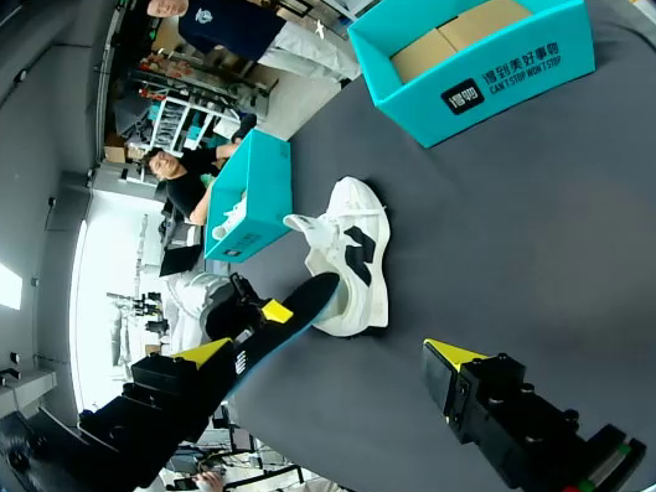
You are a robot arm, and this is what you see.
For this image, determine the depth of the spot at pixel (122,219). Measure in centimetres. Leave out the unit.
370.5

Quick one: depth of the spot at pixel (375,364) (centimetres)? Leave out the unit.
42.1

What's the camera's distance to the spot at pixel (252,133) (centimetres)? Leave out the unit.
68.5

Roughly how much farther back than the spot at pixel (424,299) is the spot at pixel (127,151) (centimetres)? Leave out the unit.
307.4

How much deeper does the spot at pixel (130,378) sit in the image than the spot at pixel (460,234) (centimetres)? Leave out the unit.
70.1

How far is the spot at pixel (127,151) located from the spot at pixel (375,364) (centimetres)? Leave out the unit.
516.3

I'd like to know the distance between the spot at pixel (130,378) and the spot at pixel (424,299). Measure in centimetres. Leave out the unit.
161.8

